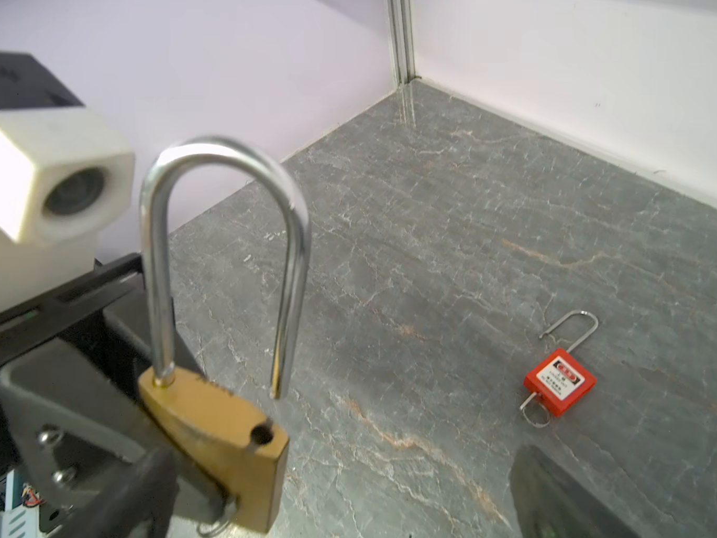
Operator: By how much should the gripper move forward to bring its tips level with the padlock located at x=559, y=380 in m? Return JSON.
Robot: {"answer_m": 0.178}
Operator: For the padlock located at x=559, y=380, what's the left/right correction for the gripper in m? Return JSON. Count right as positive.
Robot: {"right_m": 0.199}
